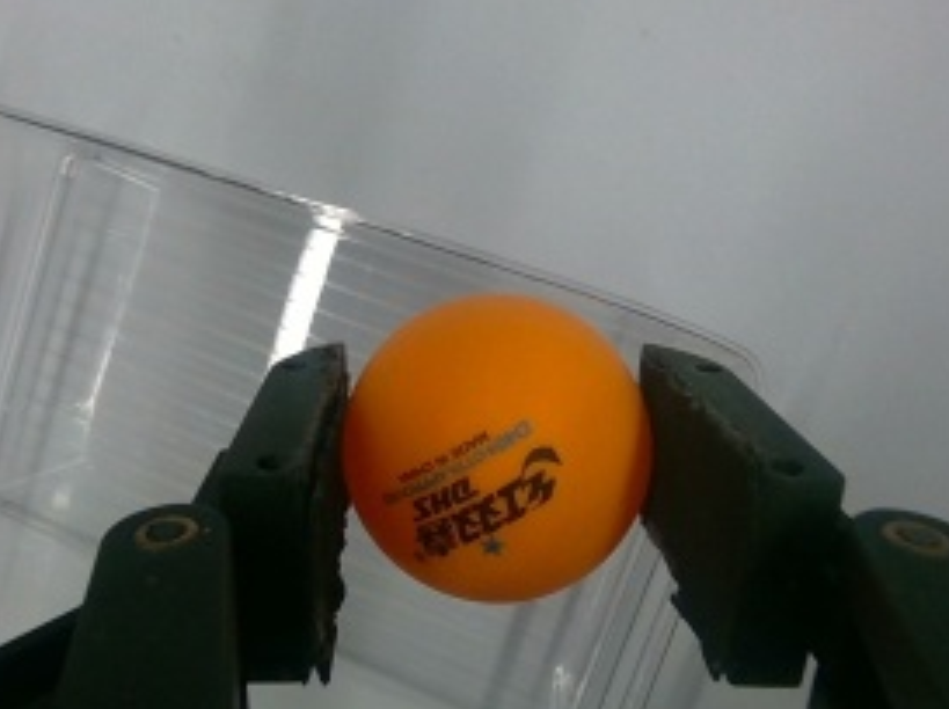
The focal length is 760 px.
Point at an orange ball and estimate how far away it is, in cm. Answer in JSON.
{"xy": [495, 443], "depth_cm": 7.4}
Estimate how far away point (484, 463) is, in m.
0.07
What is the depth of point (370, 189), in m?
0.28
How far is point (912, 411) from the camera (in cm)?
24.3
